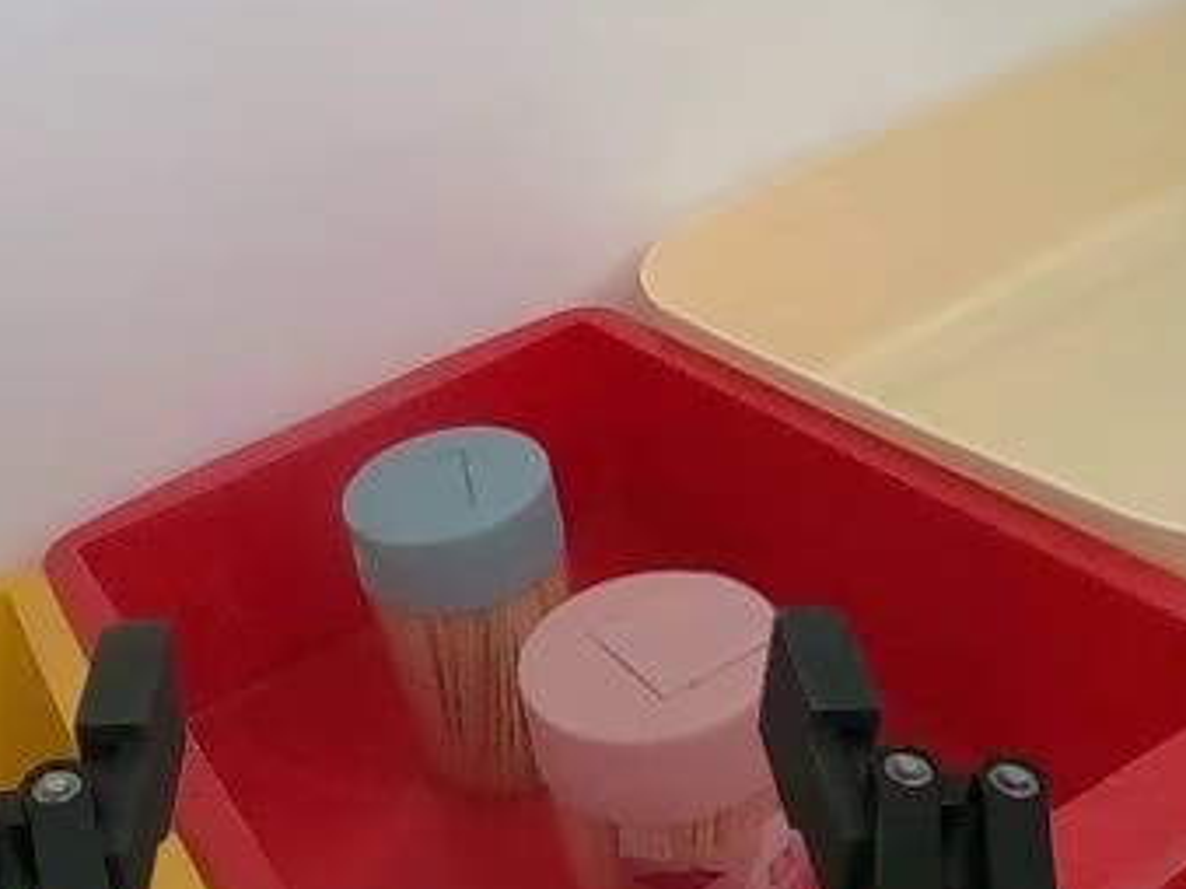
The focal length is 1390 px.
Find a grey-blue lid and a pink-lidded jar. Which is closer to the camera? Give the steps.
Grey-blue lid: pixel (456, 512), depth ~ 31.2 cm
Pink-lidded jar: pixel (641, 677), depth ~ 25.0 cm
Comparison: 25.0 < 31.2
Closer to the camera: pink-lidded jar
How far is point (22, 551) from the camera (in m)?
0.386
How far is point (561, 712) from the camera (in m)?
0.249
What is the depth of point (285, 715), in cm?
39.9
